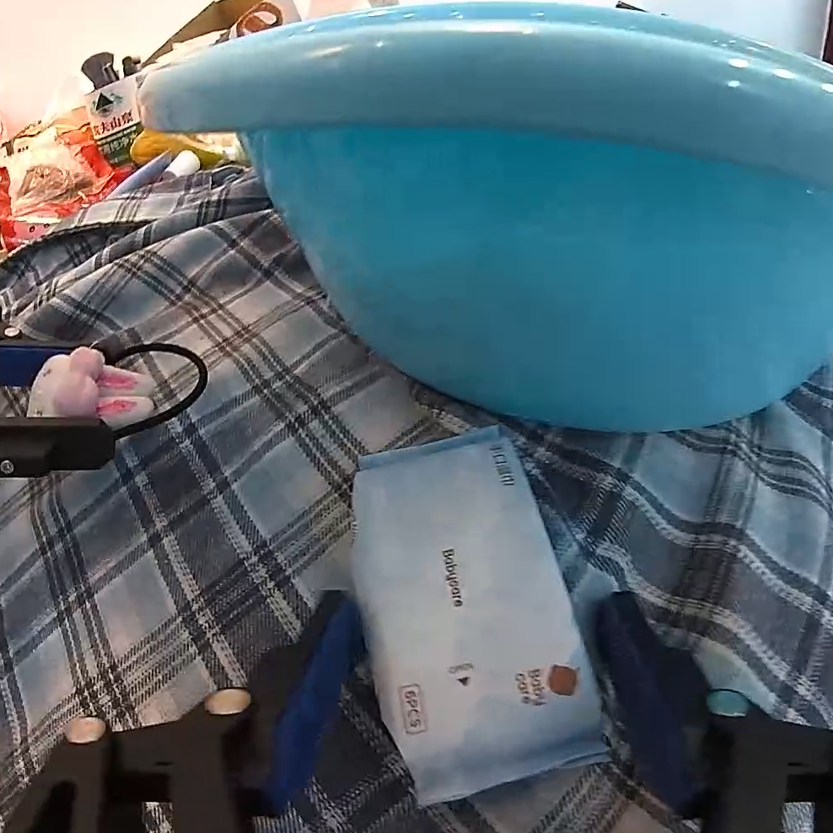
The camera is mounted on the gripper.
In the real world, how wide is the pale blue wipes pack? -> 0.044 m.
How far does the camera sit from the pale blue wipes pack? -> 0.104 m.
